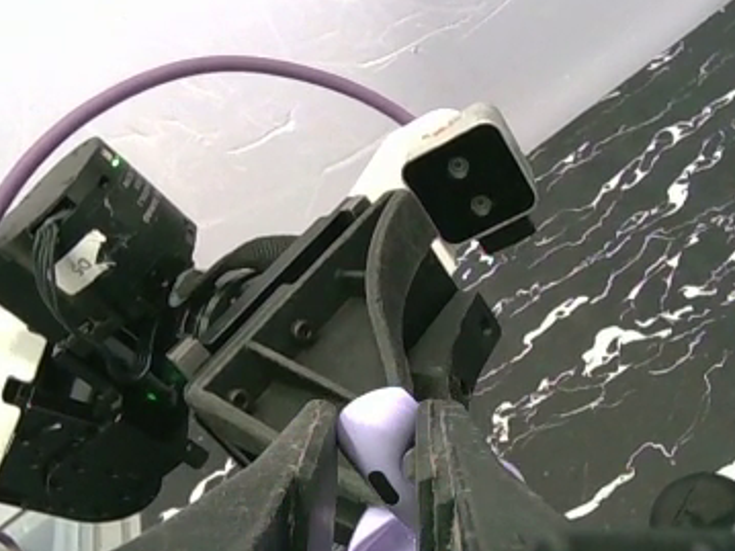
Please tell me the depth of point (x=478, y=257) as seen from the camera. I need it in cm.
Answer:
64.4cm.
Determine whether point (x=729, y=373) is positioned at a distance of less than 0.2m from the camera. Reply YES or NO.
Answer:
NO.
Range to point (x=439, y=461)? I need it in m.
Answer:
0.106m.
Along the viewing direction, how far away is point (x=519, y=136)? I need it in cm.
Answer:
73.3cm.
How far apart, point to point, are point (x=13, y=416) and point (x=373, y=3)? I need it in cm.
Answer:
46.2cm.
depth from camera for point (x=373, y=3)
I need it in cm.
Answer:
66.8cm.
